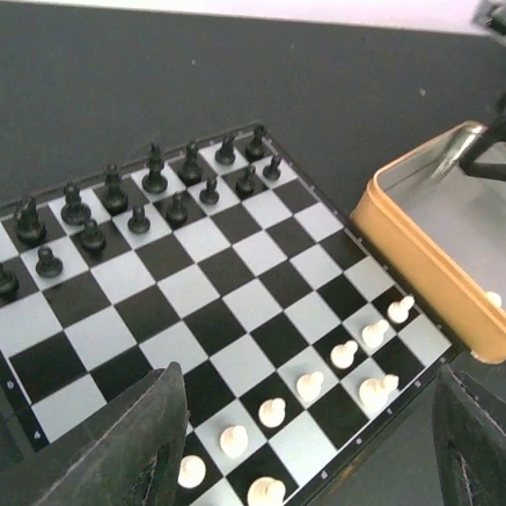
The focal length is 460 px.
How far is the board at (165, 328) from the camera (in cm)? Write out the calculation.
Real size ≈ 27.4 cm
Endpoints: (30, 452), (318, 190)
Size in pixels = √((318 − 30)² + (452 − 190)²) = 389 px
Depth = focal length × real size / size in pixels = 460 × 27.4 / 389 = 32.4 cm
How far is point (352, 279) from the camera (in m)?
0.359
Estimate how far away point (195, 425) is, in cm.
26.5
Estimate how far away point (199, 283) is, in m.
0.320
